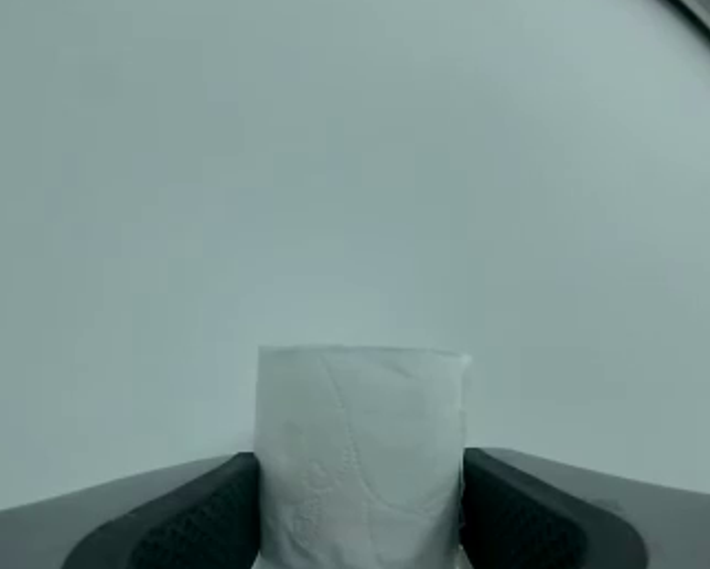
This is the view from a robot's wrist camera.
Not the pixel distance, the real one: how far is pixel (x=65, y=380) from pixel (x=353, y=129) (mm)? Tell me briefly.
Just about 205 millimetres.
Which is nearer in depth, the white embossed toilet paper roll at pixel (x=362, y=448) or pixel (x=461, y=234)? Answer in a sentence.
It's the white embossed toilet paper roll at pixel (x=362, y=448).
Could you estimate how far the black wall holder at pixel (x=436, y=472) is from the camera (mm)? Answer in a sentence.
This image doesn't seem to have a black wall holder in it.
